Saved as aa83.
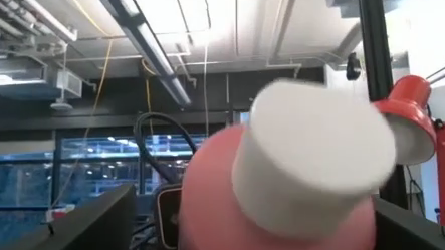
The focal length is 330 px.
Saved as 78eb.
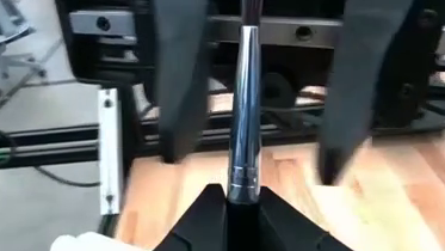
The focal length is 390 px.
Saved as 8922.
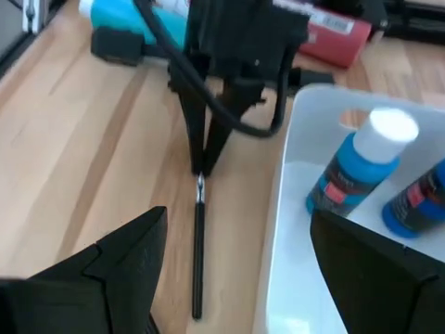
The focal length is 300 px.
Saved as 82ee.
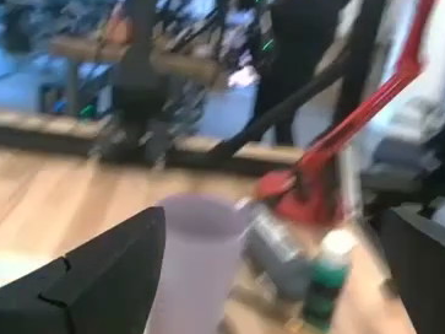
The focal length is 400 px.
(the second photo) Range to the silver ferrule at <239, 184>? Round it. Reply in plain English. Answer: I'd estimate 0.1 metres.
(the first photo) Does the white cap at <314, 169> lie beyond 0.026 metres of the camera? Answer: yes
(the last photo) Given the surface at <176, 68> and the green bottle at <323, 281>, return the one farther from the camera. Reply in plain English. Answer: The farther one is the surface at <176, 68>.
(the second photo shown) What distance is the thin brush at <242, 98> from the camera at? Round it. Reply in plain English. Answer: 0.1 metres, roughly.
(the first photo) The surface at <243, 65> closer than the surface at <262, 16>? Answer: no
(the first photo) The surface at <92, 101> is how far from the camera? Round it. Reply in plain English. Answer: I'd say 4.7 metres.
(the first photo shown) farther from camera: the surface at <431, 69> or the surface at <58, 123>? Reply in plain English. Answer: My answer is the surface at <58, 123>.
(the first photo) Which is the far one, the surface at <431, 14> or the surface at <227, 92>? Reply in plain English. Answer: Farther: the surface at <227, 92>
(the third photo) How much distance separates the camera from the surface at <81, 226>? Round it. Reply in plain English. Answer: About 0.2 metres from the camera.
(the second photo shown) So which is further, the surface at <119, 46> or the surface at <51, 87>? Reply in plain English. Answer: The more distant is the surface at <51, 87>.
